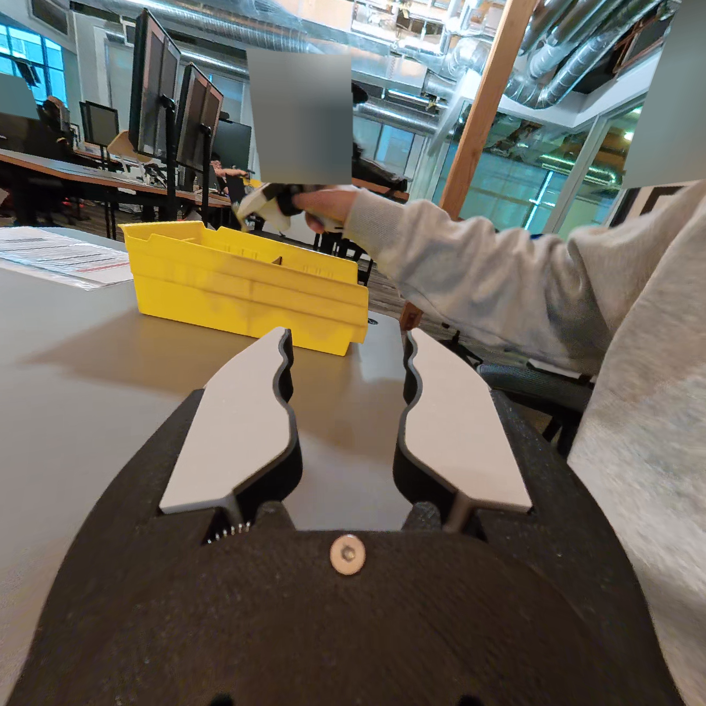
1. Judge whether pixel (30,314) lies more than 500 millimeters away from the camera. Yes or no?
no
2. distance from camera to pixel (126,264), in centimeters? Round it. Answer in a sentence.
The distance from the camera to pixel (126,264) is 53 centimeters.
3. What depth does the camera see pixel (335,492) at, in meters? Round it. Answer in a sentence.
Looking through the camera, pixel (335,492) is about 0.21 meters away.
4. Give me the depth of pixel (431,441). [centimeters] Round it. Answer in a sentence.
The camera is separated from pixel (431,441) by 7 centimeters.
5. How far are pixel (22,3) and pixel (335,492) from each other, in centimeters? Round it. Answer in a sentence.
Between pixel (22,3) and pixel (335,492), the distance is 869 centimeters.
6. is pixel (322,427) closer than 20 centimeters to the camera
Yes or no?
no
